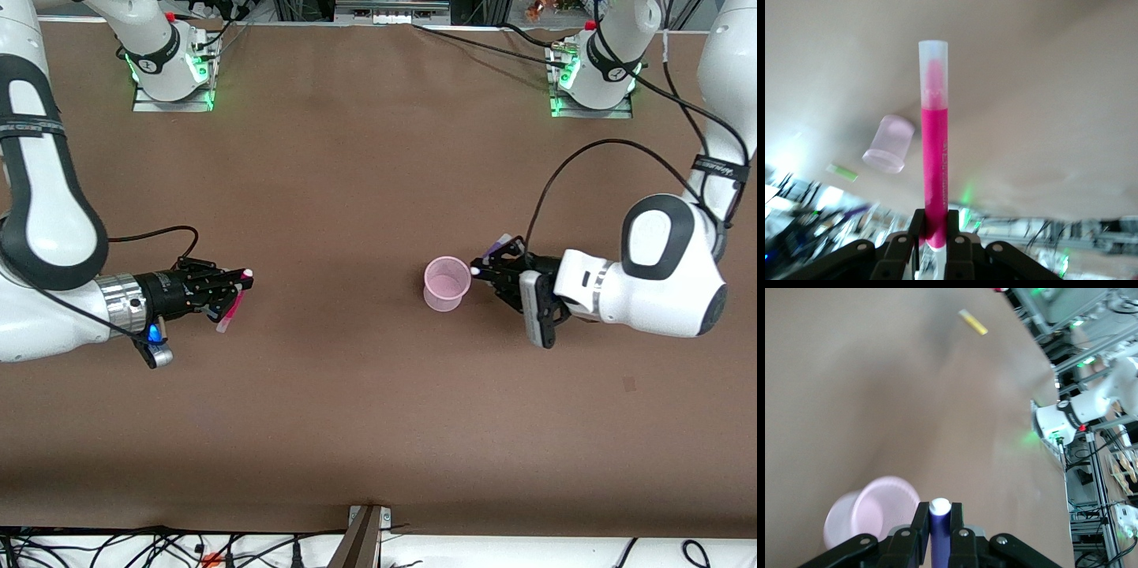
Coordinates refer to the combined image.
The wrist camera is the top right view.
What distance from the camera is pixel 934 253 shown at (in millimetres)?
147

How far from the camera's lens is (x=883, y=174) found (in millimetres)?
886

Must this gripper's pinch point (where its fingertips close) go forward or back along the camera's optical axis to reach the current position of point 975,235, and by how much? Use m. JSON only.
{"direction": "back", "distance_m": 0.033}

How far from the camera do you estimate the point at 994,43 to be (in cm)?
29.7

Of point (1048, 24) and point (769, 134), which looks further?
point (769, 134)

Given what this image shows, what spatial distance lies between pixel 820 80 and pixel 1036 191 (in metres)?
0.64

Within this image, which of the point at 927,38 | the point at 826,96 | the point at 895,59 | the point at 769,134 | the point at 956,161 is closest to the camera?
the point at 927,38

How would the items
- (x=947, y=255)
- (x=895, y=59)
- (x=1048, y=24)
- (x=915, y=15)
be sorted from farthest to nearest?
(x=895, y=59), (x=915, y=15), (x=1048, y=24), (x=947, y=255)

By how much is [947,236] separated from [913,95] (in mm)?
340

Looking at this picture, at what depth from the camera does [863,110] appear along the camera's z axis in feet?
1.69

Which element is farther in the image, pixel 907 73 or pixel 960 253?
pixel 907 73

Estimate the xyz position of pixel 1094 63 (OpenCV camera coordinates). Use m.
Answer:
(0.183, -0.099, 0.288)

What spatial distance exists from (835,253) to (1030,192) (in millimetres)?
671

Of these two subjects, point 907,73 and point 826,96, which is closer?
point 907,73

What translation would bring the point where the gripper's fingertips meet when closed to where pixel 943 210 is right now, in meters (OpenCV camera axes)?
(0.005, -0.016, -0.023)

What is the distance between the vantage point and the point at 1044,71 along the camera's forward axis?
1.035 ft

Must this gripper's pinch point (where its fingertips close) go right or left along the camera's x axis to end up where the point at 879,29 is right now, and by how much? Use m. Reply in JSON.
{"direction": "left", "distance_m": 0.095}

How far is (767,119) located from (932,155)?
793 mm

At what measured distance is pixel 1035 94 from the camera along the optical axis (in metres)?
0.35

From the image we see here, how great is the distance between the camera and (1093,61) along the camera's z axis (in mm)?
286

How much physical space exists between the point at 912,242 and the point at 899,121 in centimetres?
41.5

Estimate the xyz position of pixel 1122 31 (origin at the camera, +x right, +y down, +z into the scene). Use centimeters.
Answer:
(18.8, -12.2, 24.9)

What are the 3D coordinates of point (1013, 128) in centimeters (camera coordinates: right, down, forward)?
(11.8, -2.4, 44.4)

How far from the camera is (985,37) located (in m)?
0.29

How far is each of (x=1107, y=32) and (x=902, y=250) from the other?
303 millimetres

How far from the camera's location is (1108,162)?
469 millimetres

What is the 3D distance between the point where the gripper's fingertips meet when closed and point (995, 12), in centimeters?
24.0
